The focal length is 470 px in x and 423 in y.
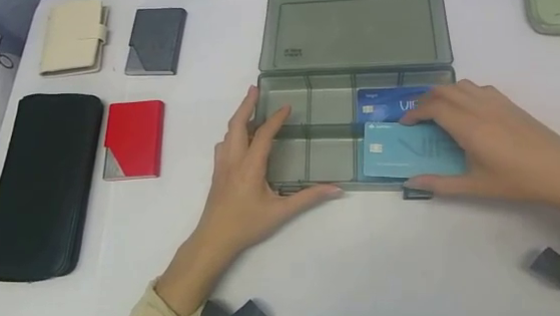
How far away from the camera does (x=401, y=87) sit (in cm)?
48.8

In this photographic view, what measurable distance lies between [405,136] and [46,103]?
1.349 feet

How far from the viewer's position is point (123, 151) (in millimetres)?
524

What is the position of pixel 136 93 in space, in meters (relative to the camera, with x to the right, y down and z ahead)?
(-0.169, -0.085, 0.560)

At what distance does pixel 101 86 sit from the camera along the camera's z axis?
0.568m

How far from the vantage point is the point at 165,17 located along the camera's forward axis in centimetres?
57.5

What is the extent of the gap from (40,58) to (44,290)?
30.4cm

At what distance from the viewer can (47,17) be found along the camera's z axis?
606 millimetres

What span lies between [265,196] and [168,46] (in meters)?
0.257

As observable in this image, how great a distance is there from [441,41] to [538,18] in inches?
4.08

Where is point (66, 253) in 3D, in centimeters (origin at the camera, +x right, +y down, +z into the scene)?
(-21.2, 10.4, 48.6)

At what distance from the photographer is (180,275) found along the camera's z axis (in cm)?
42.4

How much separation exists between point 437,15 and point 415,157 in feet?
0.657

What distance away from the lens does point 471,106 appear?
355 millimetres

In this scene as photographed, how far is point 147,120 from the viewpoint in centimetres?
53.3

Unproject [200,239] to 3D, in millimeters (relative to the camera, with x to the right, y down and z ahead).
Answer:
(-71, 80, 431)

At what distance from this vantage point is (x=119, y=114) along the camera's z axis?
1.766ft

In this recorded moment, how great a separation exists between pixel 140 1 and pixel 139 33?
0.052 metres
